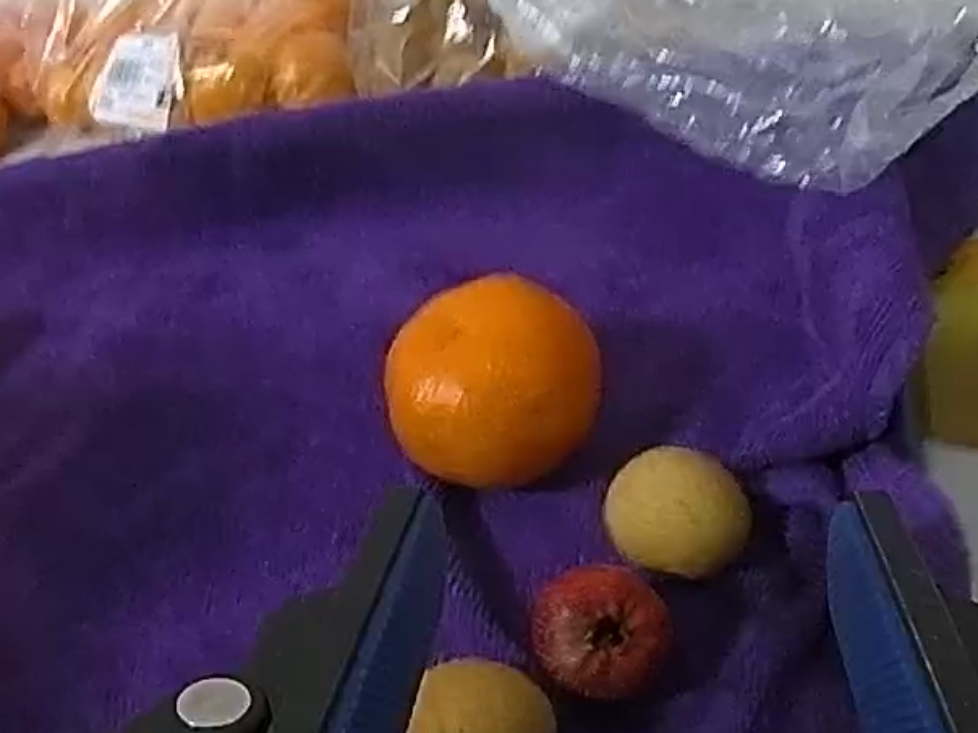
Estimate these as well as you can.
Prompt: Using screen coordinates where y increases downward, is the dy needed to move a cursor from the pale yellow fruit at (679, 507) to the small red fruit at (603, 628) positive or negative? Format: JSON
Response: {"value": "positive"}

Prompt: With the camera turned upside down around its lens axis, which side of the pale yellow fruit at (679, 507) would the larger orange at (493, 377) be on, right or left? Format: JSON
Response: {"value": "right"}

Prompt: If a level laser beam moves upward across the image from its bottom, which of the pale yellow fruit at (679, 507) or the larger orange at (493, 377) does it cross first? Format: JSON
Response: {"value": "the pale yellow fruit"}

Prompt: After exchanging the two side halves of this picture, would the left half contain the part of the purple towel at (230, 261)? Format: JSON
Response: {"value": "no"}

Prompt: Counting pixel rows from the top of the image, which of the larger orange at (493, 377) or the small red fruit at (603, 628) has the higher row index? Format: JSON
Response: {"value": "the small red fruit"}

